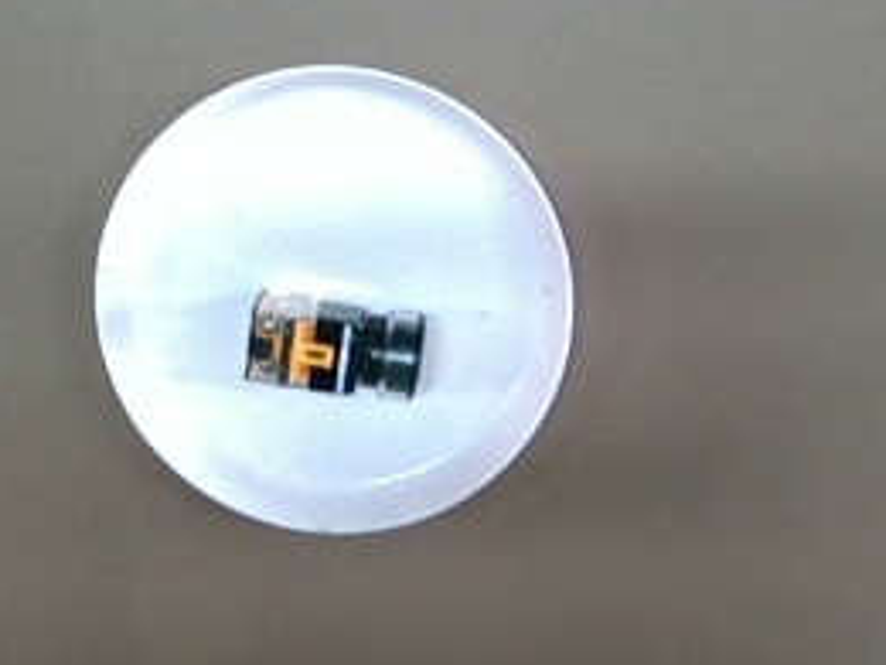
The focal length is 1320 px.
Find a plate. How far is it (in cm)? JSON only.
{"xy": [339, 189], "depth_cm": 51.0}
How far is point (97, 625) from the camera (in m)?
0.576
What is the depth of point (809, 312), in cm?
52.9
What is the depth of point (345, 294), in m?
0.524
